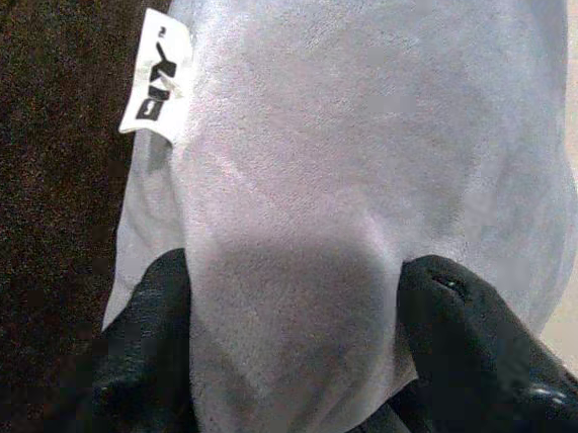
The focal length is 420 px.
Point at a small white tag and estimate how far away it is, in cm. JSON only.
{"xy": [159, 102], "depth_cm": 9.4}
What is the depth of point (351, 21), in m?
0.090
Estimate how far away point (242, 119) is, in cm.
8.7
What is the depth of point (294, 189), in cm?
8.6
